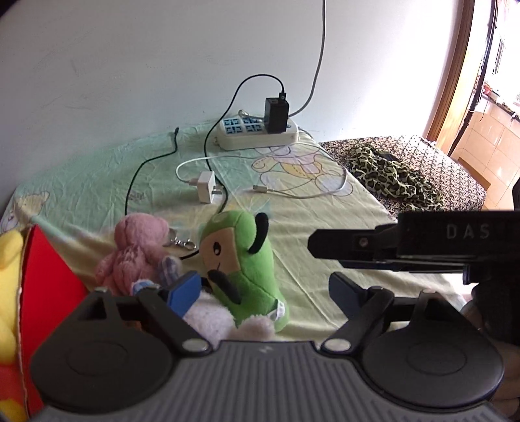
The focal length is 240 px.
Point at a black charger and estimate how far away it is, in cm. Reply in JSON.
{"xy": [275, 113], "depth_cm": 41.8}
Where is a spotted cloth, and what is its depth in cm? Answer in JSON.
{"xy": [393, 174], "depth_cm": 59.5}
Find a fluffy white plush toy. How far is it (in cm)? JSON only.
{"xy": [212, 321], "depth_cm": 16.0}
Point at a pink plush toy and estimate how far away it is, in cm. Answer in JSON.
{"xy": [136, 253], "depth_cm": 22.8}
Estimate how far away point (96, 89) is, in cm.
35.9
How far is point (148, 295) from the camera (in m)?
0.086
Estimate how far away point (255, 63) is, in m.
0.491
